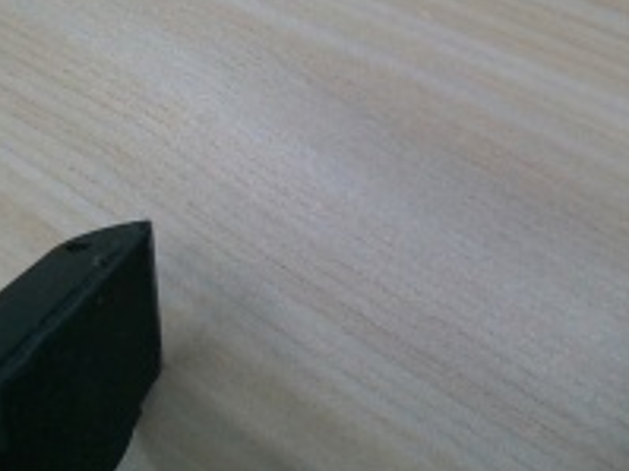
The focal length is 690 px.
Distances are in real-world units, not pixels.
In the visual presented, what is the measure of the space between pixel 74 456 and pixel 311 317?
0.144 feet

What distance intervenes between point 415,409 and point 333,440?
12 millimetres

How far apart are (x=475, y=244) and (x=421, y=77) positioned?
35mm

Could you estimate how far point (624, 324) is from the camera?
0.101 metres

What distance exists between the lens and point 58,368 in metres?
0.066

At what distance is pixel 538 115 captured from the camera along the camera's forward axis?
118mm

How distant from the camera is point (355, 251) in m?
0.110

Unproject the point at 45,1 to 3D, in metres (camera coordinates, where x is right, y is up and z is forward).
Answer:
(-0.053, 0.047, 0.140)

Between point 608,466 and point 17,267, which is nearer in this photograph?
point 608,466

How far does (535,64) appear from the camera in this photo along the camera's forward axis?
0.123m

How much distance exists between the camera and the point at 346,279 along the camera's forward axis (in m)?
0.108

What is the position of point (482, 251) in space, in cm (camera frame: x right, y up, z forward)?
(2.7, -0.3, 10.8)

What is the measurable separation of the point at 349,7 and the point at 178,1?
0.034 meters

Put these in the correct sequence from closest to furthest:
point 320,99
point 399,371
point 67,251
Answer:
point 67,251 < point 399,371 < point 320,99

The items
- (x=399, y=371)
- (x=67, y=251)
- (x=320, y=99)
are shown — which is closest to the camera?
(x=67, y=251)

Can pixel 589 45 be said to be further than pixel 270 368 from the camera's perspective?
Yes

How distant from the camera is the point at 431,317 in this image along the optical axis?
0.104 metres

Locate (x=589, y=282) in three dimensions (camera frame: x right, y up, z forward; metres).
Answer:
(0.043, -0.007, 0.104)

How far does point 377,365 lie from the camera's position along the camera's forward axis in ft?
0.335

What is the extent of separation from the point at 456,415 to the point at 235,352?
34 millimetres

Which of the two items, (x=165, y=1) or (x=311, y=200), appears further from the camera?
(x=165, y=1)

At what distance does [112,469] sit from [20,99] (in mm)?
78

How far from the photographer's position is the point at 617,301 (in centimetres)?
10.3
